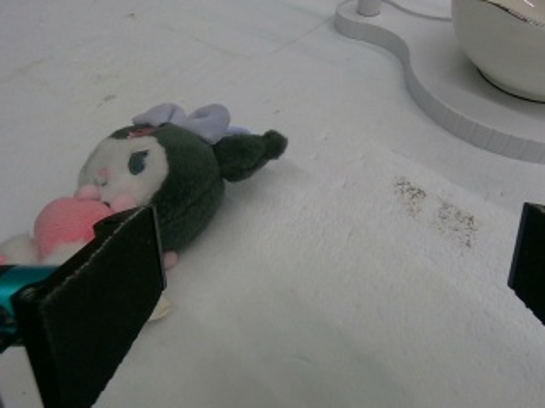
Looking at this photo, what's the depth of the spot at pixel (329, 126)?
24.2 centimeters.

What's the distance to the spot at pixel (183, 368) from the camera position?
14.9 centimeters.

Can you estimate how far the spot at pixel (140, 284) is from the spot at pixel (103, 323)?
1.3 centimeters.

